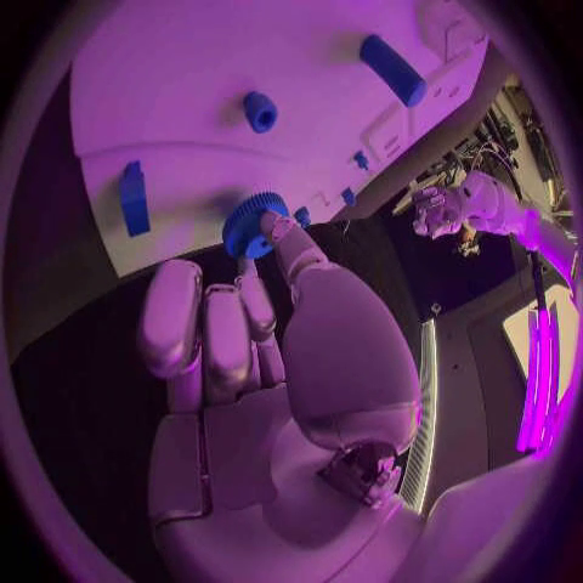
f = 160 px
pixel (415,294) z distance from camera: 215.3cm
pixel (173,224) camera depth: 10.4cm
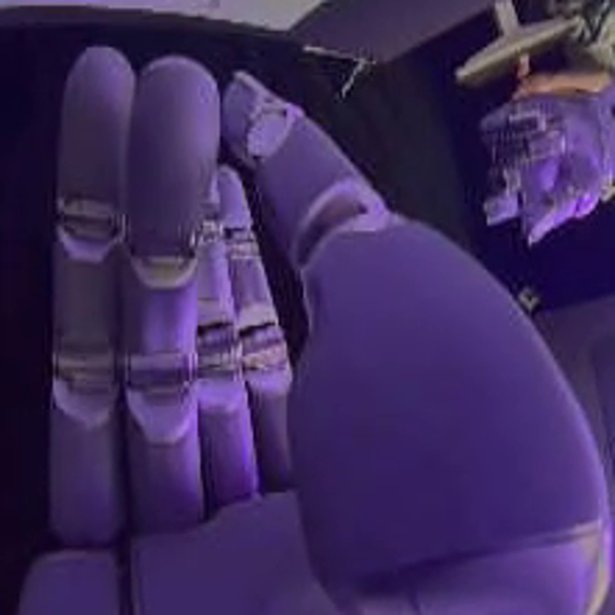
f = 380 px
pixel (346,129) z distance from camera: 115.1cm
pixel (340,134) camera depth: 112.1cm
